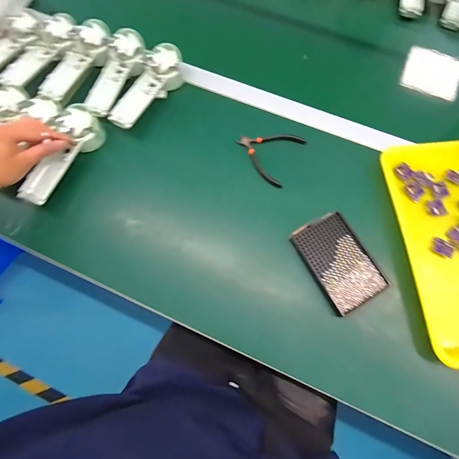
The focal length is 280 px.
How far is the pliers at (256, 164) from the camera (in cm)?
48.9
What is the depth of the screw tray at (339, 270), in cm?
42.0
